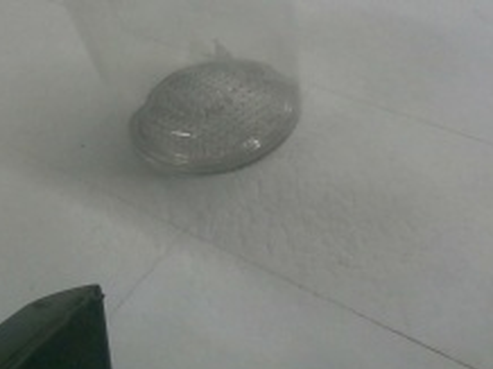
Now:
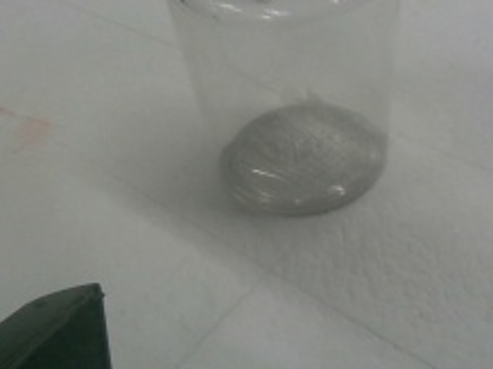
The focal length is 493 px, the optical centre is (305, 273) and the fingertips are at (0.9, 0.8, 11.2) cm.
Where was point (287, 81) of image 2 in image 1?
[193, 37]
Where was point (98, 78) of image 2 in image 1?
out of view
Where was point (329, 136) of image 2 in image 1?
[240, 91]
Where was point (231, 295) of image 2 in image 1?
[147, 259]
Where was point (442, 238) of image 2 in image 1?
[358, 184]
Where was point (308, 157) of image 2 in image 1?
[220, 113]
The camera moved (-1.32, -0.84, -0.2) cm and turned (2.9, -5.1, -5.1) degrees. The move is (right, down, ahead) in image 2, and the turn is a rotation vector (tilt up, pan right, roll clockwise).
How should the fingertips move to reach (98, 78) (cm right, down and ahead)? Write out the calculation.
In image 1: out of view, so can't triangulate
Estimated depth ≈ 27.2 cm
Right of the camera ≈ -11.5 cm
Down from the camera ≈ -10.9 cm
Offset = (right, down, depth) - fingertips = (-11.5, -10.9, 27.2) - (0.9, 0.8, 11.2) = (-12.4, -11.7, 16.0) cm
Between the fingers? no
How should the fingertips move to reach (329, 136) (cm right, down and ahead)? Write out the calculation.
In image 1: (240, 91)
Lens distortion: small
With the camera's turn undone = (240, 91) rotated by (-2.9, 5.1, 5.1) degrees = (300, 117)
Shift in x = 300 - 329 = -29 px
Pixels from centre = 300 - 305 = -5 px
Depth = (focal length · move right - pixels from centre · move ahead) / shift = (493 · (-1.32) - (-5) · (-0.2)) / (-29) = (-650.76 - 1) / (-29) = -651.76 / (-29) = 22.5 cm
Right of the camera = (x - centre x) · depth / focal length = (329 - 305) · 22.5 / 493 = 1.1 cm
Down from the camera = (y - centre y) · depth / focal length = (136 - 273) · 22.5 / 493 = -6.3 cm
Offset = (right, down, depth) - fingertips = (1.1, -6.3, 22.5) - (0.9, 0.8, 11.2) = (0.2, -7.1, 11.3) cm
Between the fingers? no
